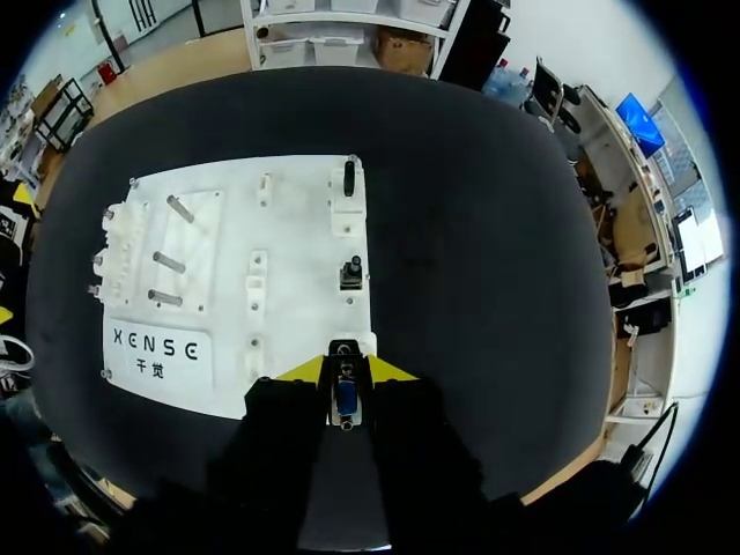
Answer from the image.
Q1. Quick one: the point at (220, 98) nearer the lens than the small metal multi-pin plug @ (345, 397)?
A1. no

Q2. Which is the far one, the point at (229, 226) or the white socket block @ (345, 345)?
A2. the point at (229, 226)

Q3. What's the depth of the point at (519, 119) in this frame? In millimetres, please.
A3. 324 mm

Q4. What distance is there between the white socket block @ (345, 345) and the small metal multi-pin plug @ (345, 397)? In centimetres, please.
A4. 2.7 cm

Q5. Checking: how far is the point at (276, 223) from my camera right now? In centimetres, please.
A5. 20.7 cm

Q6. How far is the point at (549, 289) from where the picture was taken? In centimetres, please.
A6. 23.3 cm

